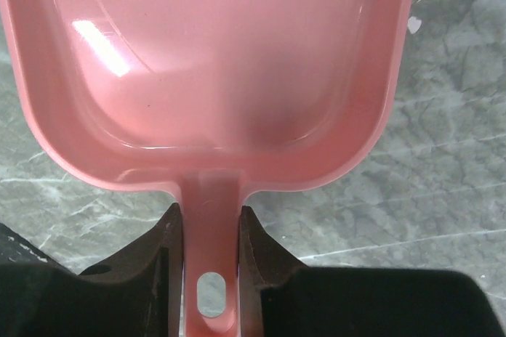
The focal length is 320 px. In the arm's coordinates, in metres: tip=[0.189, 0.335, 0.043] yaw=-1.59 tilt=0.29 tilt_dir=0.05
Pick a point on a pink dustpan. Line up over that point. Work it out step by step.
Pink dustpan: pixel (206, 101)
Where the gripper would land: (213, 212)
Offset right in the picture ~ -0.005 m
Offset up in the picture ~ 0.046 m
Picture right, in the arm's axes = (cos(yaw), sin(yaw)) = (cos(-1.59), sin(-1.59)) = (-0.019, -1.000)
Picture up, in the arm's axes = (-sin(yaw), cos(yaw)) = (1.000, -0.019)
Move = offset right * picture right + offset up * picture up = -0.005 * (-0.019, -1.000) + 0.046 * (1.000, -0.019) = (0.046, 0.004) m
Goal = tip + move = (0.189, 0.335) + (0.046, 0.004) = (0.235, 0.339) m
Length of the move = sqrt(0.046**2 + 0.004**2) = 0.046 m
Lined up before moving (within 0.02 m)? 0.046 >= 0.02, so no
